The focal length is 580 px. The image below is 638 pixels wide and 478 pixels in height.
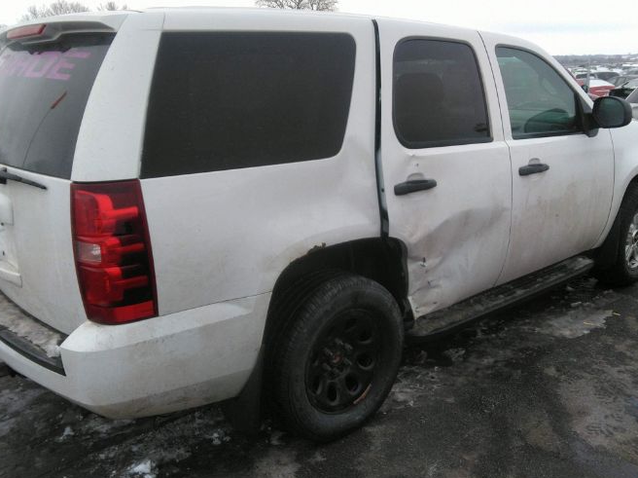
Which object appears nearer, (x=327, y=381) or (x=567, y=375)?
(x=327, y=381)

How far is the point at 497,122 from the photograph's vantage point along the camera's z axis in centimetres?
326

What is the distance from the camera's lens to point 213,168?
7.07ft

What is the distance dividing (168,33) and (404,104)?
1.18 m

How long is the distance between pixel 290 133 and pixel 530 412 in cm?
190

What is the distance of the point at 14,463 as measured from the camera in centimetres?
266

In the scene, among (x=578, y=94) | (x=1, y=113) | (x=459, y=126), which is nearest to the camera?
(x=1, y=113)

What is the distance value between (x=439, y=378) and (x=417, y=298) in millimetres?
638

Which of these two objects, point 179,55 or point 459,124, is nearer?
point 179,55

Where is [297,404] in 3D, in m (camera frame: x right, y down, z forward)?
(-0.09, 0.71, 2.51)

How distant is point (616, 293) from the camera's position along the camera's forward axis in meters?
4.64

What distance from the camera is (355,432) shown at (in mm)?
2851

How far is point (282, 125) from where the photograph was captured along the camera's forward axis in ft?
7.78

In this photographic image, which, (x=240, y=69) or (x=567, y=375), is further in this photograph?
(x=567, y=375)

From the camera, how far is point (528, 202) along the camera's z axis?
3381 mm

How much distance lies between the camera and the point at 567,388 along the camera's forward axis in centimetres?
323

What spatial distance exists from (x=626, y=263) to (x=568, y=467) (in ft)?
7.99

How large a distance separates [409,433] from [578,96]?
2.49 meters

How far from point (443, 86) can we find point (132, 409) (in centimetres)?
215

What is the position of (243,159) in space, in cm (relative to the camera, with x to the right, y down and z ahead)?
(-29, -31, 224)

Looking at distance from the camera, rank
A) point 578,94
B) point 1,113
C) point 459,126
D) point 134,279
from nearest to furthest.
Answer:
point 134,279 < point 1,113 < point 459,126 < point 578,94

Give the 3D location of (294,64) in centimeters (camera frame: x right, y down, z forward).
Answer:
(-10, -73, 243)

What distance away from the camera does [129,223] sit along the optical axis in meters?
1.99
